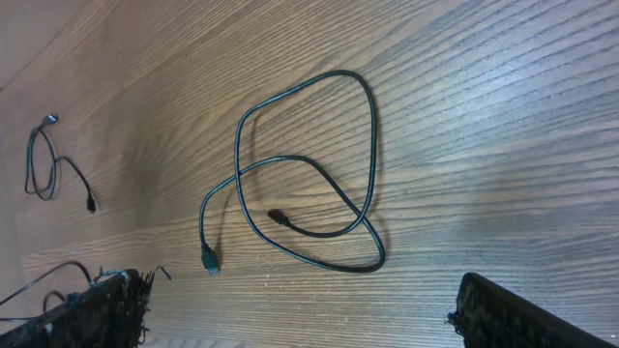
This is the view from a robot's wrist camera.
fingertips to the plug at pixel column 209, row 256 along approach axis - 22.8 centimeters
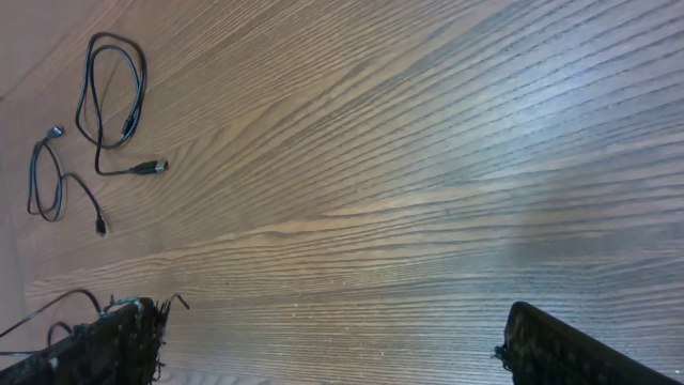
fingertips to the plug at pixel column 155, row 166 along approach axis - 34.0 centimeters
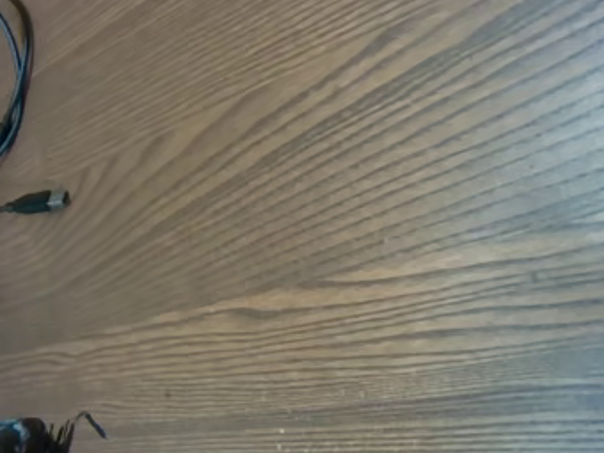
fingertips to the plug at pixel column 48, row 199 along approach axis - 34.4 centimeters
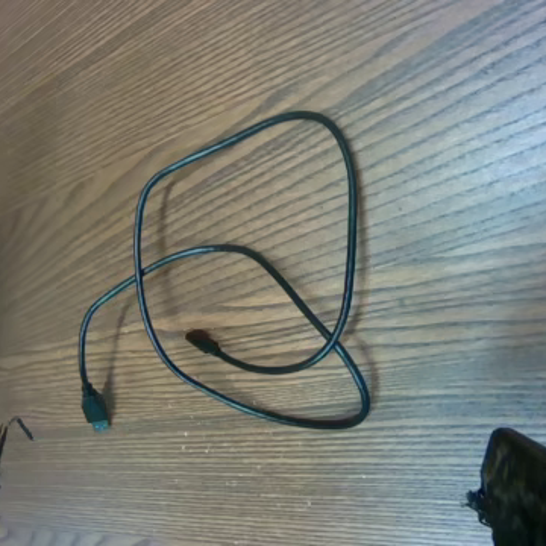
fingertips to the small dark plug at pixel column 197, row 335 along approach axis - 21.5 centimeters
